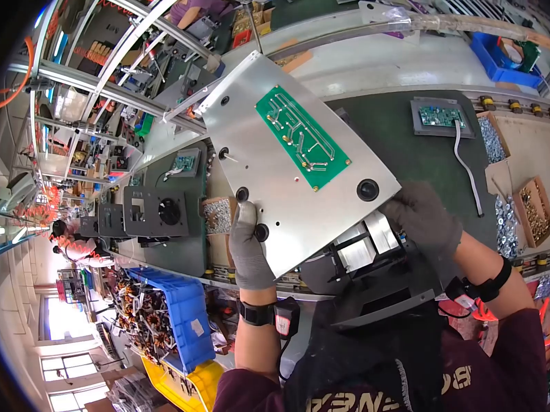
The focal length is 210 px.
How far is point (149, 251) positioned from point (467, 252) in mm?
1391

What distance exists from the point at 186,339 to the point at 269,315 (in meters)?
0.652

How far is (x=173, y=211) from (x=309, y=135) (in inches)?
30.07

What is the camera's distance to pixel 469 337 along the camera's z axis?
34.1 centimetres

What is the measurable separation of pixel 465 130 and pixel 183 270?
48.23 inches

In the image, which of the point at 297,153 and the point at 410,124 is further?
the point at 410,124

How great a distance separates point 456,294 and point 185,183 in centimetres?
108.1

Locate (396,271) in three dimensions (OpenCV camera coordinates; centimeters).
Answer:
(23.1, 12.7, 34.6)

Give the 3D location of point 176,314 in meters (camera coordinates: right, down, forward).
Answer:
(-0.402, 0.420, 0.689)

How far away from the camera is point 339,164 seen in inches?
9.76

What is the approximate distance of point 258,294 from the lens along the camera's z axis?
0.297 metres

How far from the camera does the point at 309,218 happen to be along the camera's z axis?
2.595 feet

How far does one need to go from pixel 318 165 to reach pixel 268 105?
156 mm

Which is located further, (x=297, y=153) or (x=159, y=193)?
(x=159, y=193)

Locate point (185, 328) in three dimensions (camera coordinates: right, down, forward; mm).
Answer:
(-380, 488, 699)

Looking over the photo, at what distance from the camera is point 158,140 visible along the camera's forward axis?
1.157 metres

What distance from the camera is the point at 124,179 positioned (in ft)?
4.482

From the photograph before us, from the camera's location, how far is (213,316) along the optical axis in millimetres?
1199

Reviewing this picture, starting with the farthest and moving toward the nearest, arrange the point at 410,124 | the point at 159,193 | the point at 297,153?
the point at 159,193, the point at 410,124, the point at 297,153

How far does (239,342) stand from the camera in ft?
0.972

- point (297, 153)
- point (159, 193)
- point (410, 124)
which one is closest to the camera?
point (297, 153)

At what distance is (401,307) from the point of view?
0.206 m
